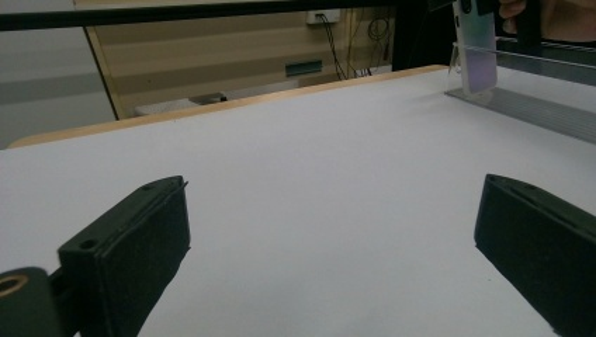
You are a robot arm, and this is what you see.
Q1. Could you tell me how far apart the phone located at (477, 48) and point (179, 311) really are?
A1. 45.3 centimetres

Q2. what's the real distance point (86, 122) to point (491, 221)
A2. 149.6 centimetres

Q3. Quick one: the phone located at (477, 48) or point (205, 197), which is farther out from the camera?
A3. The phone located at (477, 48)

Q4. Is point (86, 122) or is point (374, 267) the farther one from the camera?
A4. Point (86, 122)

Q5. How much distance separates the camera from point (333, 245)?
A5. 20.3 centimetres

Q6. Which sits closer to the camera, point (491, 221) or point (179, 311), in this frame?
A6. Point (491, 221)

Q7. How far is point (205, 197) to point (397, 128)?
A7. 23.3 centimetres

Q8. Could you estimate how far point (397, 128) is from the camera?
A8. 36.0 centimetres

